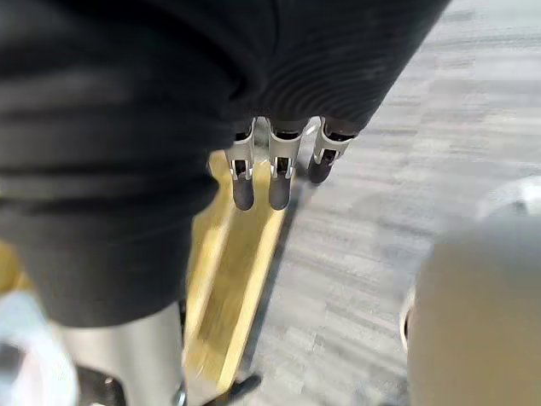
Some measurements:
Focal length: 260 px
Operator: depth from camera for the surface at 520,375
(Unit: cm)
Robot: 11.2 centimetres.
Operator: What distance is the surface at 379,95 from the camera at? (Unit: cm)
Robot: Roughly 7.9 centimetres.
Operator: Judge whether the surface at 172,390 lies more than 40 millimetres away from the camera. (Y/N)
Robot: Y
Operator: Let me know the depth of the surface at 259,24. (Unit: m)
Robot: 0.040 metres.
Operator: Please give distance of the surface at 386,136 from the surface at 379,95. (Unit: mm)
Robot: roughly 562 millimetres
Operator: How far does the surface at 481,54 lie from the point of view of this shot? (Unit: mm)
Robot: About 520 millimetres from the camera.
